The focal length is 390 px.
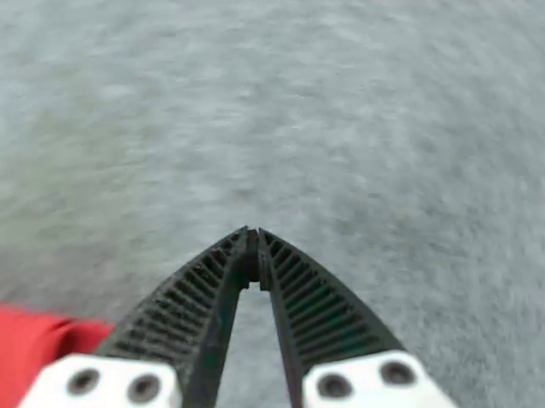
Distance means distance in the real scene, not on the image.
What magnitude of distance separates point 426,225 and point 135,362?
18.1cm

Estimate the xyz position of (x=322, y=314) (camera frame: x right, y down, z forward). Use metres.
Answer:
(0.012, 0.027, 0.095)

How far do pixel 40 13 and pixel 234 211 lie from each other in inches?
6.32

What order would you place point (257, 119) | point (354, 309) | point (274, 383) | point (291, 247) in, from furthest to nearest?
1. point (257, 119)
2. point (274, 383)
3. point (291, 247)
4. point (354, 309)

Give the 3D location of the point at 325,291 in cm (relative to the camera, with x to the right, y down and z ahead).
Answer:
(1.4, 2.3, 10.4)

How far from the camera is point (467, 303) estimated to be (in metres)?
0.212

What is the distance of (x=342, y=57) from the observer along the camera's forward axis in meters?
0.233

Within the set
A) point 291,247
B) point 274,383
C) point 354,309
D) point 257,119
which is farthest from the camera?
point 257,119

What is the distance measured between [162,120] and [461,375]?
8.14 inches

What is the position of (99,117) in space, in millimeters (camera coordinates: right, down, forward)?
(-94, -47, 211)

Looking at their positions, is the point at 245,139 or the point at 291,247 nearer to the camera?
the point at 291,247

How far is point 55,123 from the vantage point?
208 mm

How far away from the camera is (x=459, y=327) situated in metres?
0.208

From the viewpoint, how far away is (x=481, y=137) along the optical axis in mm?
233

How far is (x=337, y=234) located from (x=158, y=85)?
0.130 metres

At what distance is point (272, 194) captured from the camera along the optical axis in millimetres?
211

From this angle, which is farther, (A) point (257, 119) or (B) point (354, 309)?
(A) point (257, 119)

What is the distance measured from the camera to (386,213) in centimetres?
21.7

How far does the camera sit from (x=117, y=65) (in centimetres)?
21.8

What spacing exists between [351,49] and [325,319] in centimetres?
18.9

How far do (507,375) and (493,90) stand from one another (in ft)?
0.536

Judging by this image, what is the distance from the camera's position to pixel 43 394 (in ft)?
0.236

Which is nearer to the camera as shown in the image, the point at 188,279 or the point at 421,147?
the point at 188,279
